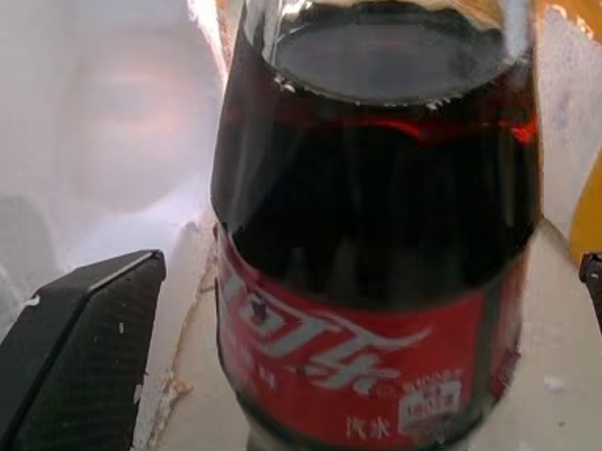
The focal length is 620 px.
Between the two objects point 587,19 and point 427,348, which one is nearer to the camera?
point 427,348

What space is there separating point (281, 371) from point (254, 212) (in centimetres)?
2.6

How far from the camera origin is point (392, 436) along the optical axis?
0.321ft

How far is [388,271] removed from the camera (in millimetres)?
82

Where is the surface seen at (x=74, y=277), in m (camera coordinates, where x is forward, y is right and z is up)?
(0.085, -0.031, -0.007)

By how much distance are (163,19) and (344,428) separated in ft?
0.416

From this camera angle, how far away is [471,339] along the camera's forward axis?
0.303 ft

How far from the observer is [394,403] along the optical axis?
3.69 inches

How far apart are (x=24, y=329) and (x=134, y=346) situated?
0.057ft

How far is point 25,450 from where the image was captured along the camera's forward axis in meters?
0.059

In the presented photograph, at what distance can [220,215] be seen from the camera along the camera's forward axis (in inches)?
3.81

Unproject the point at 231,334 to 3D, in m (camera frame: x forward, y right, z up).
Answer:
(0.103, -0.011, -0.018)

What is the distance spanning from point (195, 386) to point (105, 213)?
0.195 feet

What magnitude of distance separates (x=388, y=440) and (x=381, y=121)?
0.052 metres

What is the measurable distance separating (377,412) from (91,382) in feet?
0.142

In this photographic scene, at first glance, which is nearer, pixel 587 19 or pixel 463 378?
pixel 463 378

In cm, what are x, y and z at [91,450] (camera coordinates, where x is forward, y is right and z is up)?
(7.1, -2.4, -2.6)

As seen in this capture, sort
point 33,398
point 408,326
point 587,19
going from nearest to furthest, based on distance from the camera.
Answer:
point 33,398, point 408,326, point 587,19

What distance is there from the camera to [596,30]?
6.54 inches

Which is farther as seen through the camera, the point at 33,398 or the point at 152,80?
the point at 152,80

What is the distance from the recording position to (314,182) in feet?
0.263

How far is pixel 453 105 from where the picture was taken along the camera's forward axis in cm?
7.7

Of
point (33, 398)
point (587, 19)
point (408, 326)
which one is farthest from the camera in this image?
point (587, 19)
